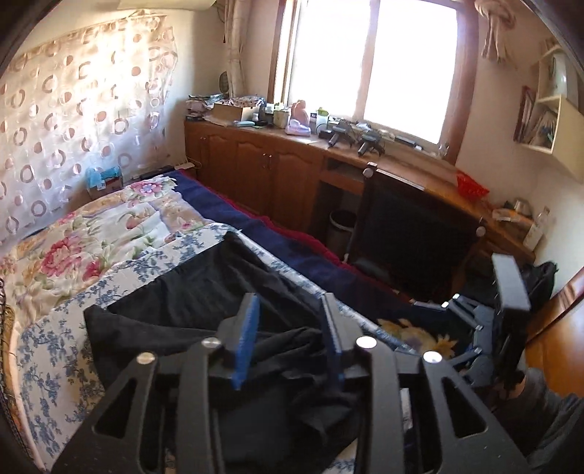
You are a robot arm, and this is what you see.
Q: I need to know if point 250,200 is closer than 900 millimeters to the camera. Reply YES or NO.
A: NO.
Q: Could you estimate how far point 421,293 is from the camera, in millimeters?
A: 755 millimeters.
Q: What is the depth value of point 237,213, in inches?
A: 37.6 inches.
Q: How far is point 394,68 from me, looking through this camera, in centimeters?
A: 102.4 centimeters.
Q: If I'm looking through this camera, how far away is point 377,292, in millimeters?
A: 681 millimeters.
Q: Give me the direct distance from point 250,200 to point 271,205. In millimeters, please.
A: 204 millimeters.
